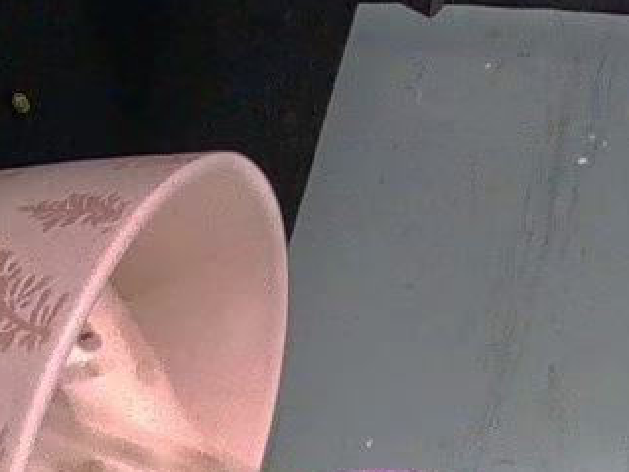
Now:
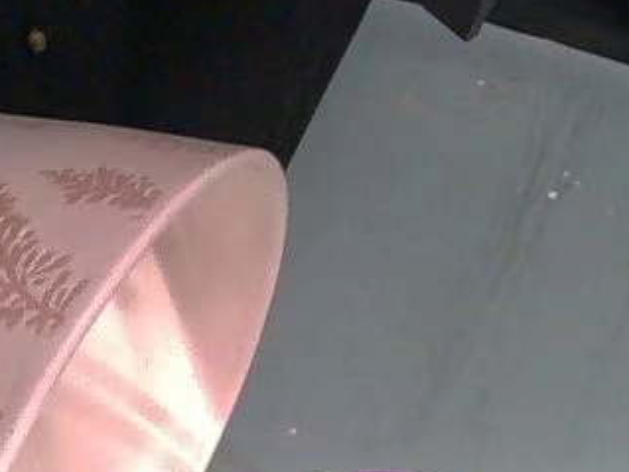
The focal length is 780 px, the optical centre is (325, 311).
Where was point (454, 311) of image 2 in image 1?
[506, 295]
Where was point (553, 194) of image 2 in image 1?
[582, 160]
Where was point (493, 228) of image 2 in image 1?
[529, 205]
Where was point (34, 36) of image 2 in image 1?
[16, 99]
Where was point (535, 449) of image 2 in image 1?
[615, 417]
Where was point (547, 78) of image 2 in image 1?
[553, 47]
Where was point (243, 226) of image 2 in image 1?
[238, 233]
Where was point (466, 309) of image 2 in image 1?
[517, 291]
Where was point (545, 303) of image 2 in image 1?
[596, 269]
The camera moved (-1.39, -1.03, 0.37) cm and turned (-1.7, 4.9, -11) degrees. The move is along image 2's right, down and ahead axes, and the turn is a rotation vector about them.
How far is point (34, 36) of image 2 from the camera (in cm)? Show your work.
In image 1: (16, 99)
Lens distortion: small
With the camera's turn undone = (16, 99) rotated by (1.7, -4.9, 11) degrees = (-16, 1)
Shift in x = -16 − 34 = -50 px
Pixels from centre = -16 − 325 = -341 px
Depth = (focal length × move right − pixels from centre × move ahead) ÷ shift = (780 × (-1.39) − (-341) × 0.37) ÷ (-50) = (-1084.2 − (-126.17)) ÷ (-50) = -958.03 ÷ (-50) = 19.2 cm
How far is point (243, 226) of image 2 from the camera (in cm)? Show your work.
In image 1: (238, 233)
Lens distortion: small
With the camera's turn undone = (238, 233) rotated by (1.7, -4.9, 11) degrees = (189, 187)
Shift in x = 189 − 243 = -54 px
Pixels from centre = 189 − 325 = -136 px
Depth = (focal length × move right − pixels from centre × move ahead) ÷ shift = (780 × (-1.39) − (-136) × 0.37) ÷ (-54) = (-1084.2 − (-50.32)) ÷ (-54) = -1033.88 ÷ (-54) = 19.1 cm
